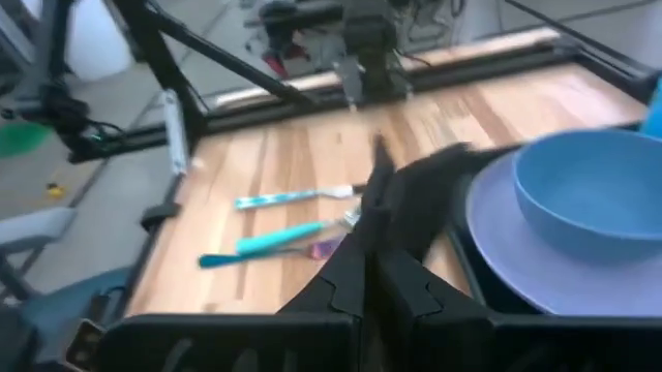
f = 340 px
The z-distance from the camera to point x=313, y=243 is 413 mm.
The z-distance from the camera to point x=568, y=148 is 357 mm.
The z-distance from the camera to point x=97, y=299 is 375 mm.
